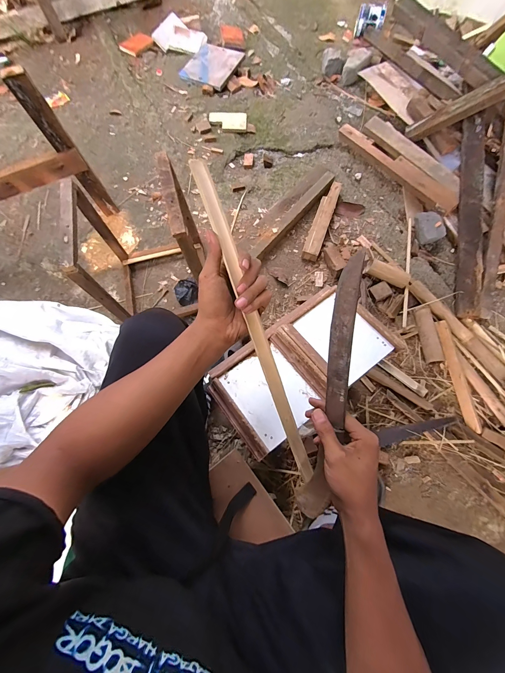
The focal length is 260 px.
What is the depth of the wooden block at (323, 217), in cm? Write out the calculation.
Endpoints: (335, 181), (307, 261)
Physical span ≈ 31.9 cm
Apparent span = √((335 - 307)² + (261 - 181)²) = 85 px
Depth = focal length · physical span / apparent span = 260 · 31.9 / 85 = 97.6 cm
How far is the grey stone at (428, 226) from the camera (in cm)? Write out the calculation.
Endpoints: (430, 211), (430, 245)
Physical span ≈ 12.3 cm
Apparent span = 245 - 211 = 34 px
Depth = focal length · physical span / apparent span = 260 · 12.3 / 34 = 94.1 cm
